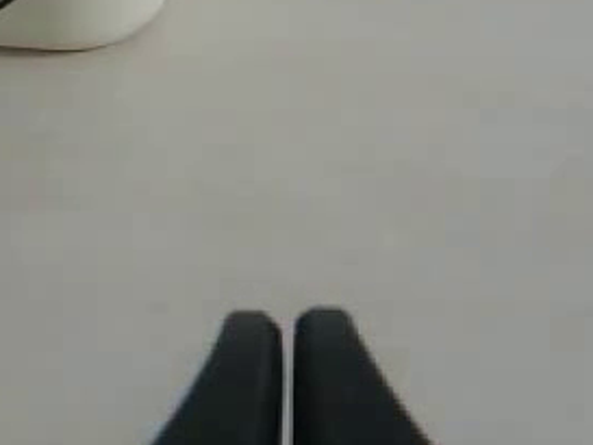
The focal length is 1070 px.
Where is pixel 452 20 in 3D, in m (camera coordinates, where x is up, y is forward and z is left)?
(0.098, 0.515, -0.076)

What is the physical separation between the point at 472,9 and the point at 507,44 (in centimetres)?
3.4

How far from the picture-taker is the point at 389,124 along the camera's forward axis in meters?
0.448

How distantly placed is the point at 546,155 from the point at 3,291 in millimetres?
219

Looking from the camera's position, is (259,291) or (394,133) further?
(394,133)

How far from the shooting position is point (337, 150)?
43.3 cm

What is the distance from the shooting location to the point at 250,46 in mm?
489

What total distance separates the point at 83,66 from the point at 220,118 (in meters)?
0.072

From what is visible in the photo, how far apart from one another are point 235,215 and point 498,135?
0.122 metres

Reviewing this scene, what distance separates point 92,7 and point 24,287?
0.147 meters

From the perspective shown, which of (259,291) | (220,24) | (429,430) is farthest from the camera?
(220,24)

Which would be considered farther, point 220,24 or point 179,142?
point 220,24

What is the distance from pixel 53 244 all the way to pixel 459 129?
0.570ft

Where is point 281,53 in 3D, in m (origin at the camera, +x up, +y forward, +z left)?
(0.078, 0.486, 0.007)

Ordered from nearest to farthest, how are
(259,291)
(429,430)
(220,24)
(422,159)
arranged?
(429,430)
(259,291)
(422,159)
(220,24)

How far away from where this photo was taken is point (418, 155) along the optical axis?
1.424 ft

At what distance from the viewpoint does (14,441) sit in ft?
1.061

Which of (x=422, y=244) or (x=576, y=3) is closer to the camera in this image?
(x=422, y=244)

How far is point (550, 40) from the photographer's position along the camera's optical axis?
1.657 ft

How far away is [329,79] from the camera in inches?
18.61

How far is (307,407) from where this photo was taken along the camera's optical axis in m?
0.097

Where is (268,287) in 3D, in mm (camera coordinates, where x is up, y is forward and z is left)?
(-22, 374, 10)

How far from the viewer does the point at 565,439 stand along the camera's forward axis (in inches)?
13.11
